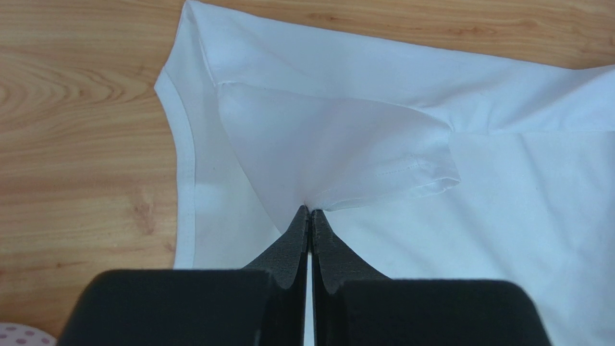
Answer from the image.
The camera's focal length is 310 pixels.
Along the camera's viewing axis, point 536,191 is 0.324 m out.
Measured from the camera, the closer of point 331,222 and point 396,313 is point 396,313.
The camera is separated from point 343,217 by 0.277 m.
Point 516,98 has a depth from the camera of 0.300 m.
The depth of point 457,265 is 0.307 m.
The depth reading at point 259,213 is 0.263 m.
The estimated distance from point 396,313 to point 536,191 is 0.371 m.
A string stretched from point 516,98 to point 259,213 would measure 0.268 m.
